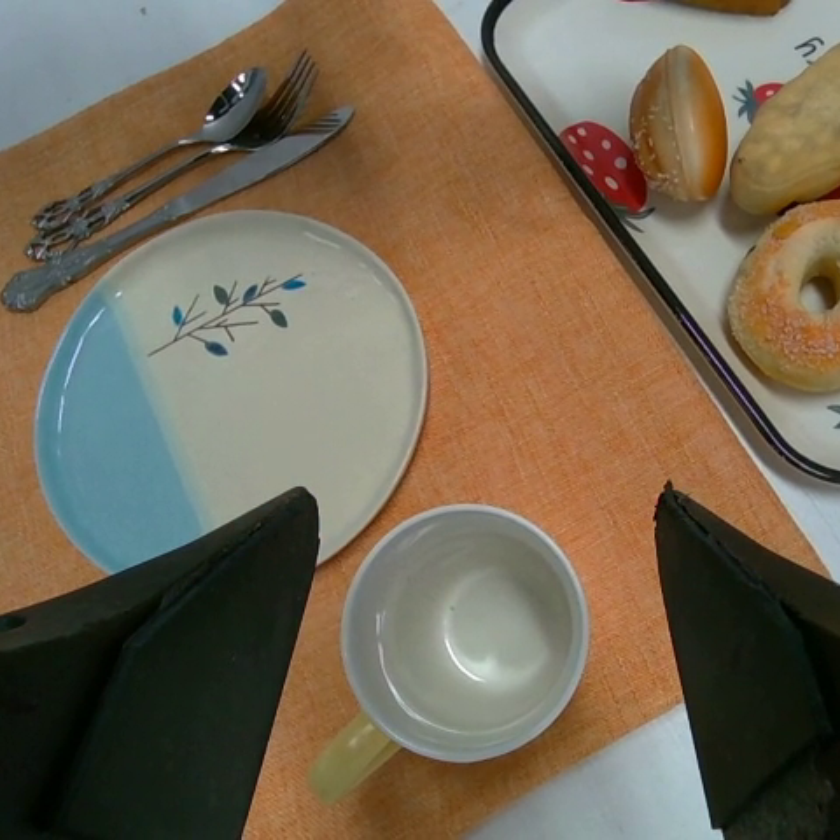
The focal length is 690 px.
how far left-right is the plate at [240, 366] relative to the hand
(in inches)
5.5 inches to the left
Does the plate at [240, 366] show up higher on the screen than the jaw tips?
Yes
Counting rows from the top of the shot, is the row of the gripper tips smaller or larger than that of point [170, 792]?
Smaller
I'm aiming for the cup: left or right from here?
Left
